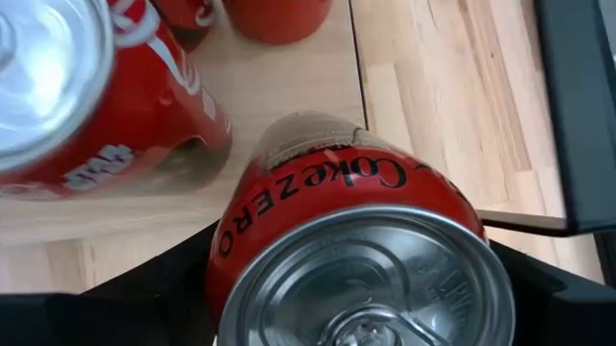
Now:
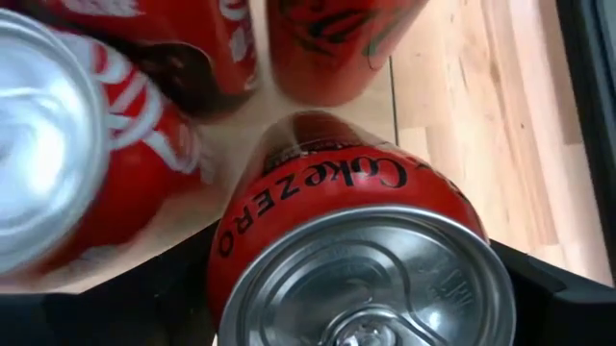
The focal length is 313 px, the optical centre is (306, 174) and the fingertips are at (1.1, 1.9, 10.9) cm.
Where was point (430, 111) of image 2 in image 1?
[398, 48]
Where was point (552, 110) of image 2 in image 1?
[522, 32]
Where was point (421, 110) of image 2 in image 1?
[387, 45]
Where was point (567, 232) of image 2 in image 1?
[540, 155]
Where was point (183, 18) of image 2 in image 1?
out of view
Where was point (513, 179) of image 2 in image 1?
[485, 109]
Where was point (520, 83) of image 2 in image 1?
[487, 7]
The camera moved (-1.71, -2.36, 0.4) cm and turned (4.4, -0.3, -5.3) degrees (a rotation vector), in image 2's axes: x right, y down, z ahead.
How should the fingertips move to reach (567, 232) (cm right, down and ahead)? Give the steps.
Match in image 1: (540, 155)
Lens distortion: small
With the camera's turn undone = (540, 155) rotated by (-4.4, 0.3, 5.3) degrees = (542, 201)
Shift in y = 201 - 232 = -31 px
Pixels from centre = 201 - 174 = 27 px
Depth = (focal length · move down - pixels from centre · move ahead) / shift = (313 · (-2.36) - 27 · 0.4) / (-31) = (-738.68 - 10.8) / (-31) = -749.48 / (-31) = 24.2 cm
Right of the camera ≈ 20.4 cm
Down from the camera ≈ 4.5 cm
Offset = (right, down, depth) - fingertips = (20.4, 4.5, 24.2) - (1.1, 1.9, 10.9) = (19.3, 2.6, 13.3) cm
Between the fingers? no
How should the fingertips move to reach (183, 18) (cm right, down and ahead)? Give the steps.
Match in image 1: out of view, so can't triangulate
Depth by eye ≈ 9.2 cm
Right of the camera = (x - centre x) · depth / focal length = (183 - 306) · 9.2 / 313 = -3.6 cm
Down from the camera = (y - centre y) · depth / focal length = (18 - 174) · 9.2 / 313 = -4.6 cm
Offset = (right, down, depth) - fingertips = (-3.6, -4.6, 9.2) - (1.1, 1.9, 10.9) = (-4.7, -6.5, -1.7) cm
Between the fingers? no
